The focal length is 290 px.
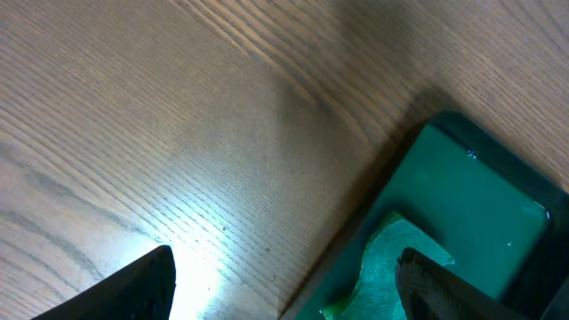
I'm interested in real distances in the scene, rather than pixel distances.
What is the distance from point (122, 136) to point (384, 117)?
0.246m

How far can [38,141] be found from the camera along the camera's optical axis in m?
0.255

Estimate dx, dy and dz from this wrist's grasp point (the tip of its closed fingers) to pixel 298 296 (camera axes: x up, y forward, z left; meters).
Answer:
(-0.096, 0.180, -0.012)

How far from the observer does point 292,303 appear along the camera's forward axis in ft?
0.903

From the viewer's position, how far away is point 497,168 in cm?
28.5

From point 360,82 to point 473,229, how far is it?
185 millimetres

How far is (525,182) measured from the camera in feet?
0.936

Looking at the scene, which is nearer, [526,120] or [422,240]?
[422,240]

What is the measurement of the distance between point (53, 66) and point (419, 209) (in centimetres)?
36.3

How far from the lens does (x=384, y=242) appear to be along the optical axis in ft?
0.831

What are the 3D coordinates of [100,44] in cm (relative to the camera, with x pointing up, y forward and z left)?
(10.4, 25.8, 16.8)

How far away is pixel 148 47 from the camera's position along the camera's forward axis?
0.856ft

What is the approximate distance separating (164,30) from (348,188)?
22.4 centimetres

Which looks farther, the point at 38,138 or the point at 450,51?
the point at 450,51

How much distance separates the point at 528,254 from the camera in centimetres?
29.0

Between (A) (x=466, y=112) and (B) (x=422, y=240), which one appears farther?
(A) (x=466, y=112)

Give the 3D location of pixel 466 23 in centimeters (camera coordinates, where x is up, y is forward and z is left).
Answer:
(13.6, 28.4, -17.9)

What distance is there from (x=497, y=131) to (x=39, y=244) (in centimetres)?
44.9

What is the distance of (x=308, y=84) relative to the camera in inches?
10.75

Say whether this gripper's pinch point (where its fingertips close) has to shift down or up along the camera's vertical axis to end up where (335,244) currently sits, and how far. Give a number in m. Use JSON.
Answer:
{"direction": "down", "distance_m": 0.047}

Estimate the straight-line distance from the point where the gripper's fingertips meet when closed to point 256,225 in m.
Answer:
0.180

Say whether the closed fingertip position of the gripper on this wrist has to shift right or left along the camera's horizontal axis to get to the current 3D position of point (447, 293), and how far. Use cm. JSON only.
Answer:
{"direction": "right", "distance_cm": 3.9}

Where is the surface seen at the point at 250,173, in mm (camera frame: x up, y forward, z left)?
(-12, 270, 34)

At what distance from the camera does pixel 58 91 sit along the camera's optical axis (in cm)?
25.6
